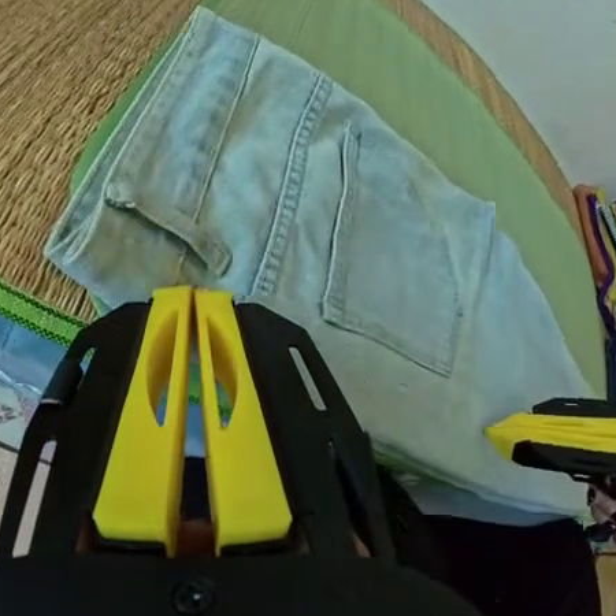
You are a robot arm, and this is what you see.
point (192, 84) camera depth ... 297 mm
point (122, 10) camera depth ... 322 mm
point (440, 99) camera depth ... 736 mm
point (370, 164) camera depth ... 408 mm
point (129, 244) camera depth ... 209 mm
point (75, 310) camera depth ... 221 mm
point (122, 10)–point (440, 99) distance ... 639 mm
